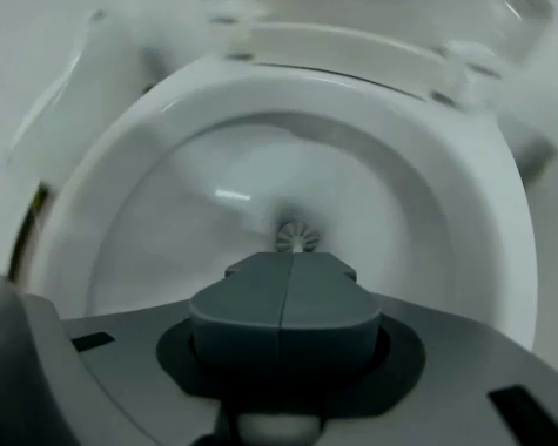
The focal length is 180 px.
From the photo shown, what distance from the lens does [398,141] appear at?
12.3 cm

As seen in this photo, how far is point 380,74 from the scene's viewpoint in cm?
10.0

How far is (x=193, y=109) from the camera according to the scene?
13.1cm

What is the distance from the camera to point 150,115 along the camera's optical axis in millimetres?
115

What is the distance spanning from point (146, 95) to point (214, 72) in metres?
0.071

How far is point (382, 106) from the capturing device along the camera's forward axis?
109mm

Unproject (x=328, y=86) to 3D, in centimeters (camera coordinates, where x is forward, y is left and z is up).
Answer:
(11.9, -4.1, 11.5)

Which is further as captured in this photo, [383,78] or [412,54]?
[383,78]

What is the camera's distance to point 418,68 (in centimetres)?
8.0

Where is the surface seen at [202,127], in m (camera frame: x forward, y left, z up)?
(0.149, 0.075, 0.090)

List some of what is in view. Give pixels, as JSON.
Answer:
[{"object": "toilet brush", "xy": [296, 237]}, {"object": "toilet bowl", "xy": [477, 189]}]

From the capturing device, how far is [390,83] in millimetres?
102

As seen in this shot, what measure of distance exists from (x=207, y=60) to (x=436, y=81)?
0.225 meters

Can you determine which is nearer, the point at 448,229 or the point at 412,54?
the point at 412,54

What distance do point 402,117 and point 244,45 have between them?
0.538 ft

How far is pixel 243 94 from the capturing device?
0.448ft

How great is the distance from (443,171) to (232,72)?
0.202 metres
